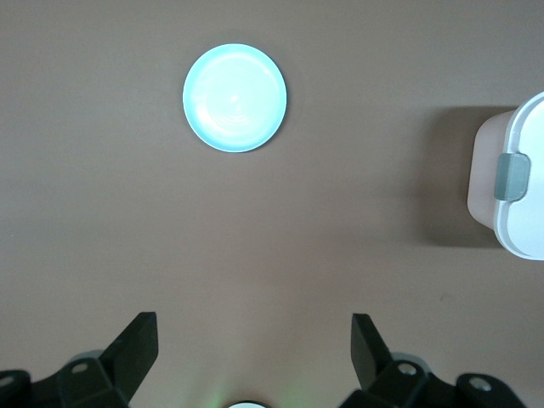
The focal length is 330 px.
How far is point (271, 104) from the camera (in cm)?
59.0
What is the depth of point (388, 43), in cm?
56.6
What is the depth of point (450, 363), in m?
0.67
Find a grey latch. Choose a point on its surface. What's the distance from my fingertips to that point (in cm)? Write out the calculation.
Where the fingertips would meet: pixel (253, 332), depth ≈ 16.4 cm
Grey latch: pixel (512, 176), depth ≈ 44.5 cm
Ahead = object depth - fingertip depth = 44.5 - 16.4 = 28.1 cm
Right of the fingertips ≈ 33.5 cm
Down from the fingertips ≈ -10.5 cm
Straight-line distance = √(ahead² + right² + down²) = √(28.1² + 33.5² + (-10.5)²) = 45.0 cm
